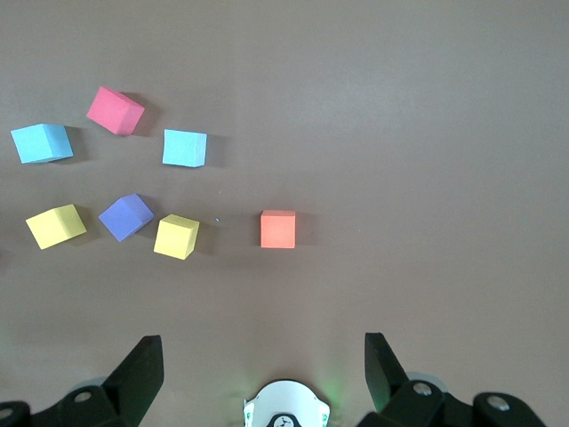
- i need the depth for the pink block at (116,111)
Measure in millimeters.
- It's 593 millimeters away.
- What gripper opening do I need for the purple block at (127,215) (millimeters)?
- The purple block at (127,215): about 80 millimeters.
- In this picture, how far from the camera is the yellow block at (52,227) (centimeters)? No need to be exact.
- That's 63 centimeters.
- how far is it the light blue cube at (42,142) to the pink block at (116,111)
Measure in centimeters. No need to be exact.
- Around 15 centimeters.
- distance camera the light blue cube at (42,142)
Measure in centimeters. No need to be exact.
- Somewhere near 61 centimeters.
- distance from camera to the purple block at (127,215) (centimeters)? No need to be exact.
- It's about 63 centimeters away.
